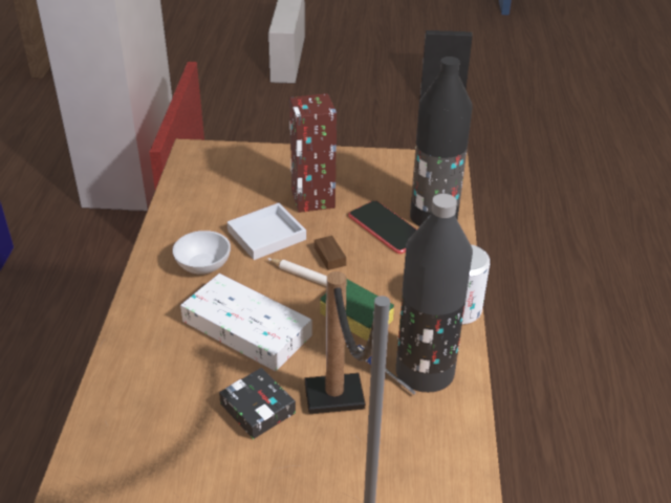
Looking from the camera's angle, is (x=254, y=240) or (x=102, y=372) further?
(x=254, y=240)

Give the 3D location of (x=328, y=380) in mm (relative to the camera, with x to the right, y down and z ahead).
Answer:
(-10, 181, 1200)

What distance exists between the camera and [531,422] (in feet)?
7.89

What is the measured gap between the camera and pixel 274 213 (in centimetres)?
156.2

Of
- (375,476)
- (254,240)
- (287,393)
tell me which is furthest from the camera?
(254,240)

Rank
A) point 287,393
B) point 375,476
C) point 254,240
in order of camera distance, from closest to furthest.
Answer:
point 375,476 → point 287,393 → point 254,240

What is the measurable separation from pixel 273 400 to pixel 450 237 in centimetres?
33.9

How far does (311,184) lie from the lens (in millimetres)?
1540

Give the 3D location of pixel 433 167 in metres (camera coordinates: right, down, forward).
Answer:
(0.166, -0.143, 1.453)

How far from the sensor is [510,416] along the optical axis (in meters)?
2.42

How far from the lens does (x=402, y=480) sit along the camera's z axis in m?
1.13

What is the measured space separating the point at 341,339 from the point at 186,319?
0.31 meters

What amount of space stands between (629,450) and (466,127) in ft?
4.33

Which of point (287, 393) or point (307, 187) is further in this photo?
point (307, 187)

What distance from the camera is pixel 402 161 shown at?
1.71m

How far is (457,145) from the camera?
1428 mm

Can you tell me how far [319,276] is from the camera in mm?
1414

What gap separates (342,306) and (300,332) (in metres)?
0.24

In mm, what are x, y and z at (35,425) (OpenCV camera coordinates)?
(-830, 482, 2375)

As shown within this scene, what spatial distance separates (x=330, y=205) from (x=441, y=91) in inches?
12.50

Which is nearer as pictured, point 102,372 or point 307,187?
point 102,372

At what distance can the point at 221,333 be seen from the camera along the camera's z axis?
1302 mm

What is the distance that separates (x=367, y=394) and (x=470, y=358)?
17.3cm
